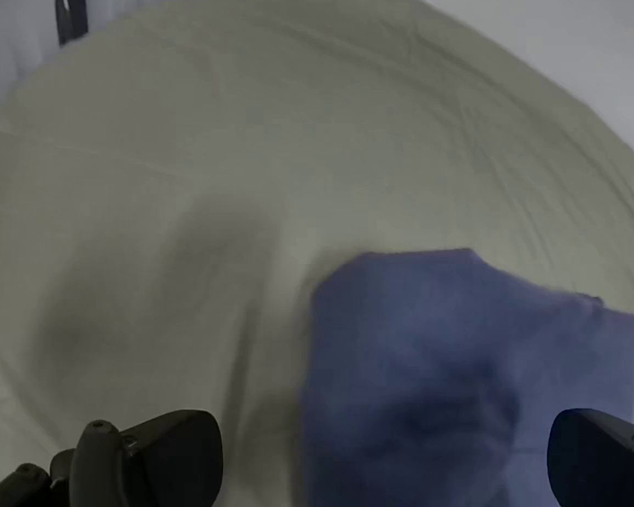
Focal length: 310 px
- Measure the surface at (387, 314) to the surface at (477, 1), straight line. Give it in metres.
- 0.819 metres
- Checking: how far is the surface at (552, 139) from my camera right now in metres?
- 0.324 metres
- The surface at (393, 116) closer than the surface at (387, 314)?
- No
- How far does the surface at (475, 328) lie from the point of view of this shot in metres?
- 0.145 metres
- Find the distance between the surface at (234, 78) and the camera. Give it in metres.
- 0.212 metres
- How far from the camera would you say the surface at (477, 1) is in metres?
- 0.522 metres
